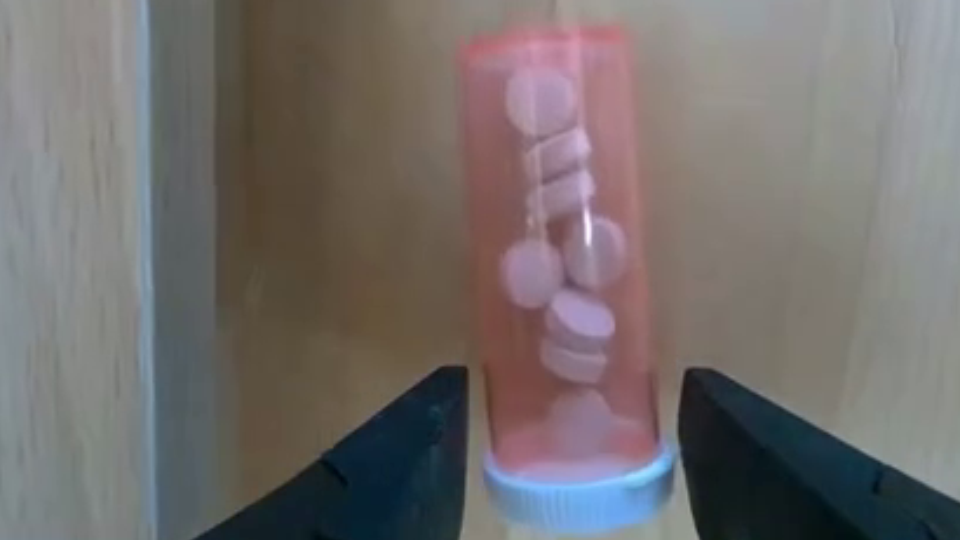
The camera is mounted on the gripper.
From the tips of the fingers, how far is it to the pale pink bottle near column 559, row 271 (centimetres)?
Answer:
2.0
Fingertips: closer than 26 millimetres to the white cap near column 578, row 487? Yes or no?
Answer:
yes
